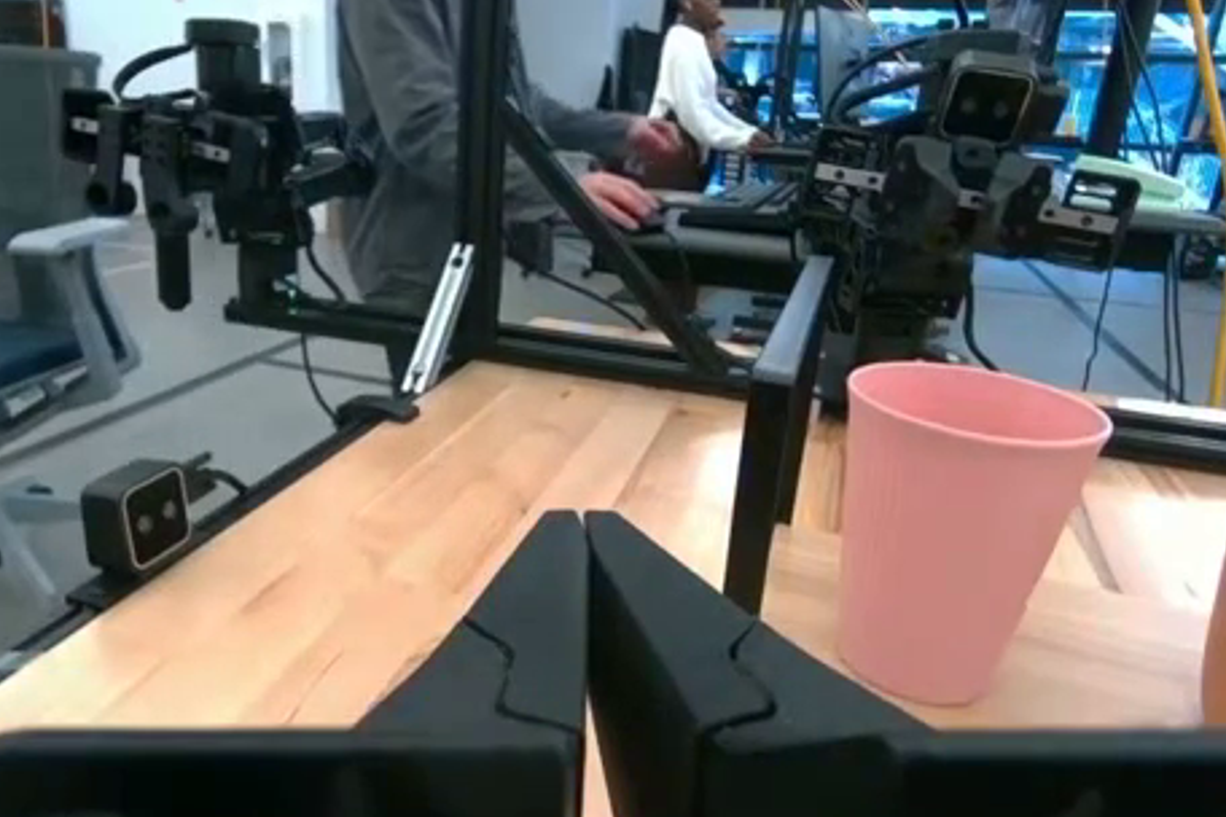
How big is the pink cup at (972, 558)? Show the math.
Physical size: about 12.2 cm
Endpoints: (966, 702), (982, 371)
Apparent size = sqrt((982 - 966)^2 + (702 - 371)^2) = 331 px
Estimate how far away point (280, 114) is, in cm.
78.7
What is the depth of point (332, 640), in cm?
40.1
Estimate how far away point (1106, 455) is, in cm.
66.8
